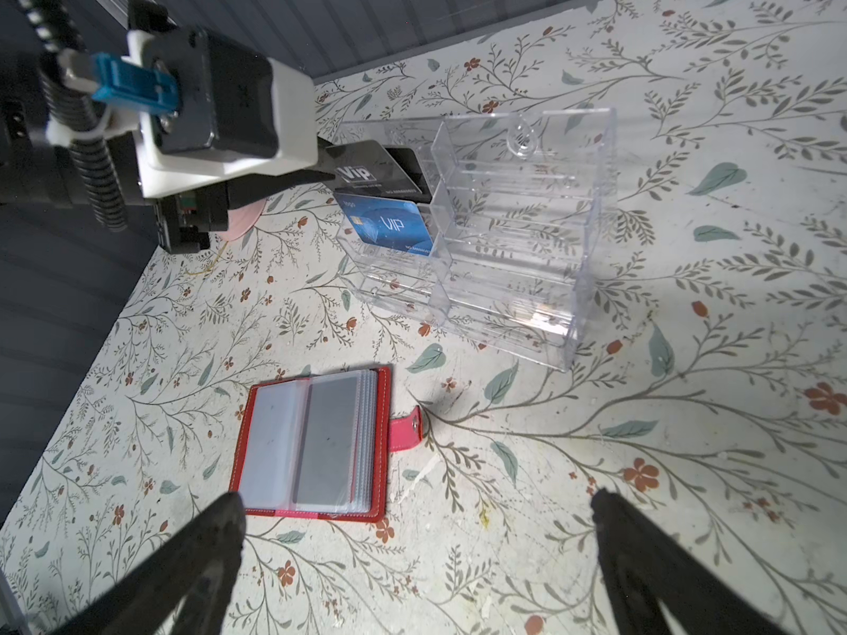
Is it true that advancing the gripper 10 centimeters would make its fingertips undershoot the blue card?
A. No B. Yes
-> B.
Which direction should the gripper move sideways to give the red card holder at pixel (379, 468) a wide berth?
A. left B. right
-> B.
In this photo, is the gripper on the right or the left side of the blue card?
A. right B. left
-> A.
Moving the red card holder at pixel (379, 468) toward the blue card: up or down, as seen in the picture?
A. up B. down
-> A.
